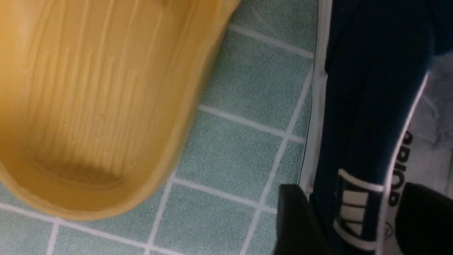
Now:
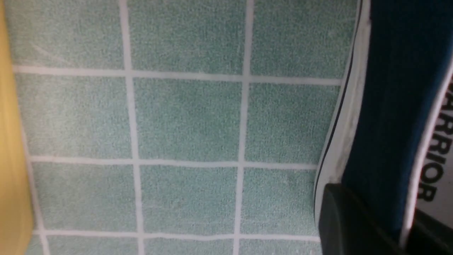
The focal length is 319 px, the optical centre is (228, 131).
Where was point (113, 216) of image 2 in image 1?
[249, 182]
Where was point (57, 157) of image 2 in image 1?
[229, 114]
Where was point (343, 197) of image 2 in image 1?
on the gripper
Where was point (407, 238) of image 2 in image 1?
on the gripper
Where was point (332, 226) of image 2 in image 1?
on the gripper
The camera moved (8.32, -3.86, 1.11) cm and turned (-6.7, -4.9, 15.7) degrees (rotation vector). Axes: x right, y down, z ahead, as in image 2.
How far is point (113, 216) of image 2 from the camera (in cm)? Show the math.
Match in image 1: (249, 182)
Lens distortion: small
Without the rotation = (249, 182) rotated by (6.7, 4.9, -15.7) degrees = (284, 134)
Parallax in x = 284 - 113 = 171 px
Pixels from centre = 284 - 228 = 56 px
Depth = (focal length * move right - pixels from centre * move ahead) / parallax = (319 * 8.32 - 56 * 1.11) / 171 = (2654.08 - 62.16) / 171 = 2591.92 / 171 = 15.2 cm
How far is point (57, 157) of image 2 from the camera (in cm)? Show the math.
Match in image 1: (229, 114)
Lens distortion: small
Without the rotation = (229, 114) rotated by (6.7, 4.9, -15.7) degrees = (246, 73)
Parallax in x = 246 - 57 = 189 px
Pixels from centre = 246 - 228 = 18 px
Depth = (focal length * move right - pixels from centre * move ahead) / parallax = (319 * 8.32 - 18 * 1.11) / 189 = (2654.08 - 19.98) / 189 = 2634.1 / 189 = 13.9 cm
